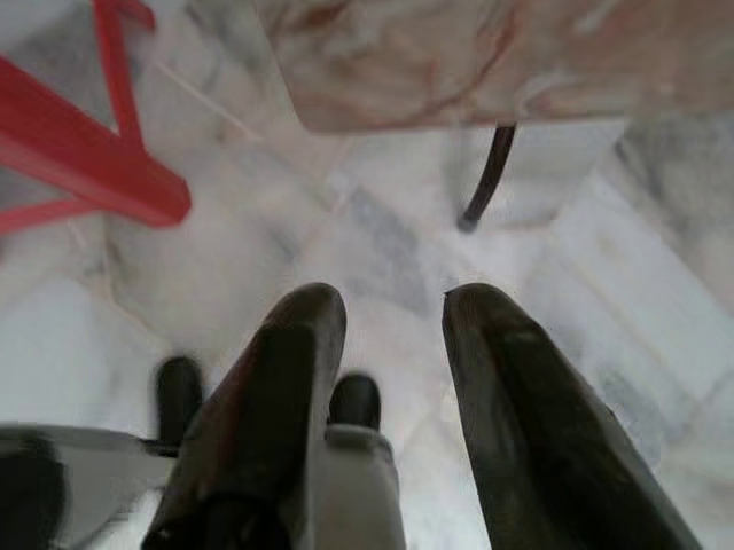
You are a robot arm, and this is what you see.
Q1. Please tell me the depth of the surface at 149,257 as seen from the camera. In millimeters, please. No need to be exact. Number only.
A1. 656

Q2. Okay, the surface at 299,241 versus the surface at 328,77: which one's closer to the camera?
A2. surface at 328,77

Q3. Where along the depth axis is the surface at 359,402, counting from the camera? In millimeters, please. No need to be exact. Number only.
A3. 609

